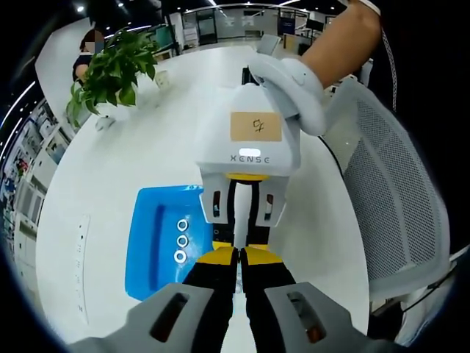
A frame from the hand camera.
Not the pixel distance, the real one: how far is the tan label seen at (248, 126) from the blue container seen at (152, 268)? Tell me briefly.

I get 24.3 cm.

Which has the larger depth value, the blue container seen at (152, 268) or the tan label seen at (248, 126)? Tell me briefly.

The blue container is more distant.

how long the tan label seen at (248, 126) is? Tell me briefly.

2.6 cm.

